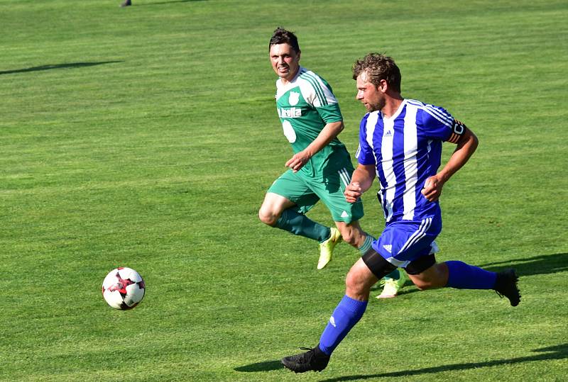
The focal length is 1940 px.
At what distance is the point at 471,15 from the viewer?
64.5 meters

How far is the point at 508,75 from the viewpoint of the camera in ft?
140

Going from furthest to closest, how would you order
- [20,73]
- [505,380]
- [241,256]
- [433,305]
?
[20,73] → [241,256] → [433,305] → [505,380]

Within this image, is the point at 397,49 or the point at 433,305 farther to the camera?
the point at 397,49

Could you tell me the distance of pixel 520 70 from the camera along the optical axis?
4366cm

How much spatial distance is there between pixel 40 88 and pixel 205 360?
2991 cm

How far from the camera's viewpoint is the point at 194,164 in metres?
29.1

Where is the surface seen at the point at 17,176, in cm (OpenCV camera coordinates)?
(-385, -20, 2802)

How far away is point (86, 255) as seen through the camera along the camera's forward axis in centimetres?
2047

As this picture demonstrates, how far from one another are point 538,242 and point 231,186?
6862 mm

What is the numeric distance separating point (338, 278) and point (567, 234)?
349cm

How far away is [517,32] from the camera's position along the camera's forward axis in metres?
55.4

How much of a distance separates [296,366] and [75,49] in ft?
144

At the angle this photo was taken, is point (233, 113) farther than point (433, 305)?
Yes

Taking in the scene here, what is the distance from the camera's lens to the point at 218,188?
26187 mm

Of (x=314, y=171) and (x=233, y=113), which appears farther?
(x=233, y=113)

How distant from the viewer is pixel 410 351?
14.5m

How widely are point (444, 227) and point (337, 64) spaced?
25.5m

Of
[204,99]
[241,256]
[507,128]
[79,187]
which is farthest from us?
[204,99]

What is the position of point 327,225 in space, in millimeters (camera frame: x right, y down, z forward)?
(514, 410, 22844)

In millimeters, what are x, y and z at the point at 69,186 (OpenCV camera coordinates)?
(-2956, -59, 26797)

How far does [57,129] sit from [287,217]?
17207 mm

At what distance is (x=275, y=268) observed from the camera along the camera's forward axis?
62.9 ft
